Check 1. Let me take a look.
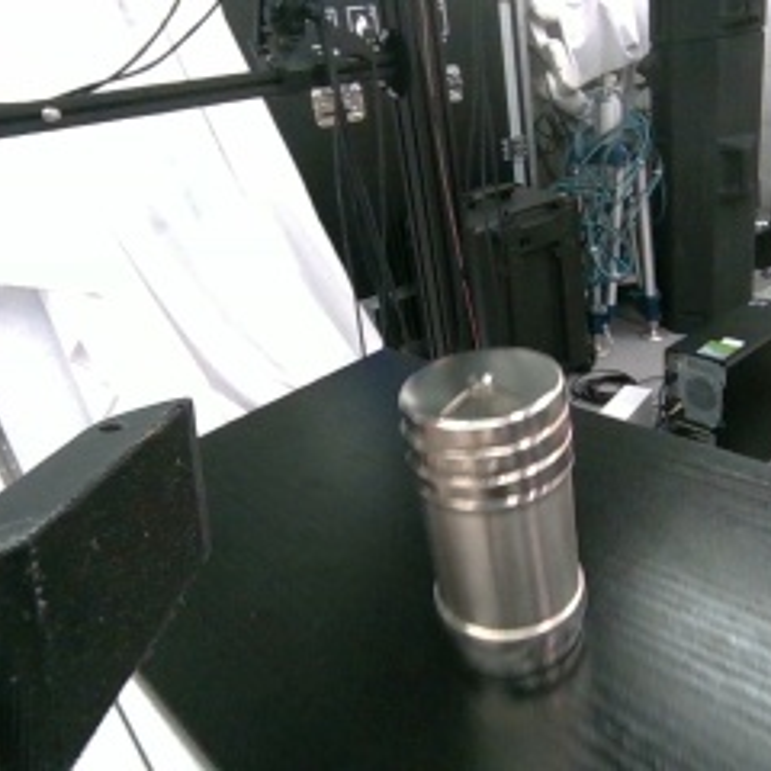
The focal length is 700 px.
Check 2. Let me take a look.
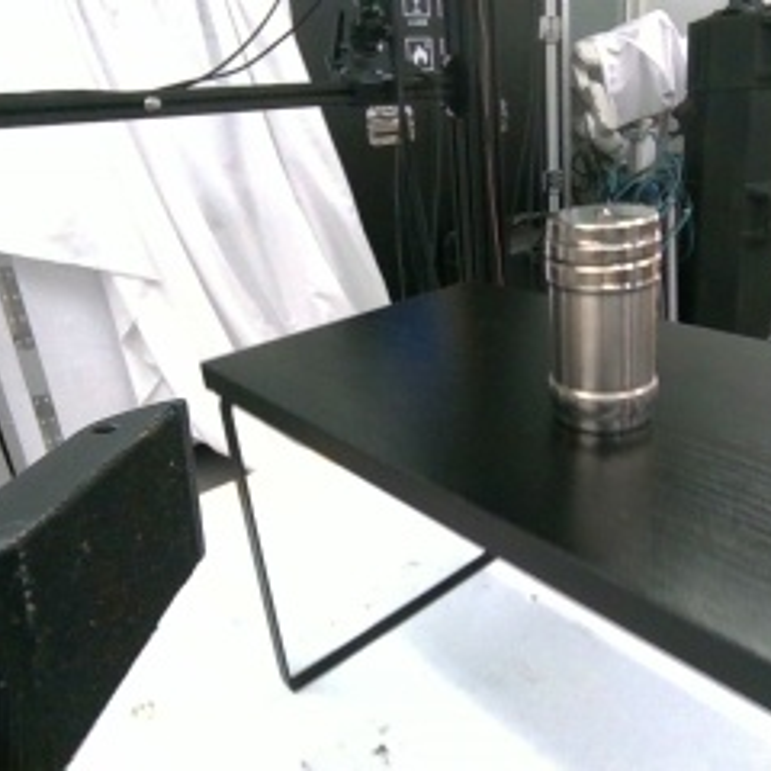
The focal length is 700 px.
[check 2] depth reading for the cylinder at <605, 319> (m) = 0.25
